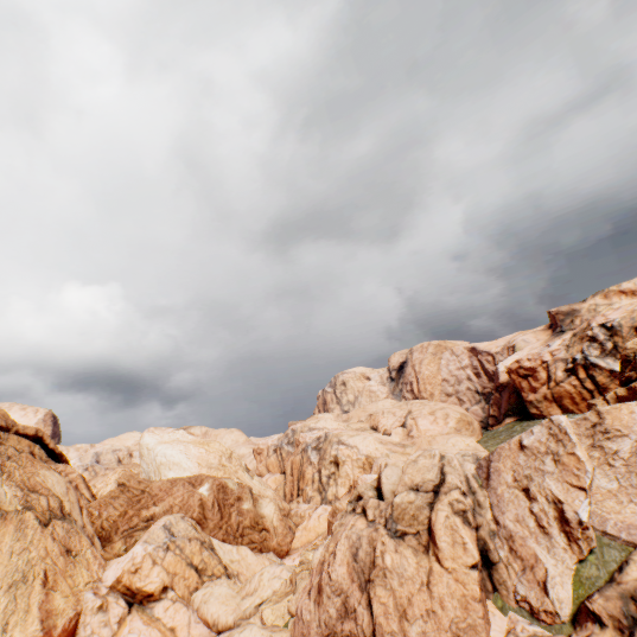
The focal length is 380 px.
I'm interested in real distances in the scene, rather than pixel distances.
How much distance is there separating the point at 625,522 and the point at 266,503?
137 ft

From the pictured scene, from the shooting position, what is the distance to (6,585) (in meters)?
26.2

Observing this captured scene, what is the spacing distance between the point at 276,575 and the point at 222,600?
16.3 feet

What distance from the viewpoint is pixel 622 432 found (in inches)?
766

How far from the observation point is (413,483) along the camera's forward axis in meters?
21.3

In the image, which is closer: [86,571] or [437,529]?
[437,529]

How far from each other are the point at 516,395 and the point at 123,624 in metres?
76.8

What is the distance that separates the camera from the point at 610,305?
3192 inches

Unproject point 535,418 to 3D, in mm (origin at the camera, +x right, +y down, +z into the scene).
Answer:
(39442, 18680, 71371)

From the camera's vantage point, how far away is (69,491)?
38.1 metres

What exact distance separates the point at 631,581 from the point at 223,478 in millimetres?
41383

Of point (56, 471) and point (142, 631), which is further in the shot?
point (56, 471)

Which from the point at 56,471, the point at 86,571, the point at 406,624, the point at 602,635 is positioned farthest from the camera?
the point at 56,471

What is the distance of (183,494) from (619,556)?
1564 inches

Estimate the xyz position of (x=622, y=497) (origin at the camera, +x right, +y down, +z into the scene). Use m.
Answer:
(13.80, 8.30, 17.87)

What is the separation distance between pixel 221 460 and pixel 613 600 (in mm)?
50036

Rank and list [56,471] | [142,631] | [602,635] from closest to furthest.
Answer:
[602,635] < [142,631] < [56,471]

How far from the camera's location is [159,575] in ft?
106

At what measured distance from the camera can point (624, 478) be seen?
18.3m

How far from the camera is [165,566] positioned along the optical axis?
33.2 meters

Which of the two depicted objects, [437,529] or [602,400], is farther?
[602,400]

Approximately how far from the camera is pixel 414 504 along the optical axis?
2084 centimetres

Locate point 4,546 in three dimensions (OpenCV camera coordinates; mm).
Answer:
(-25480, 18527, 28172)
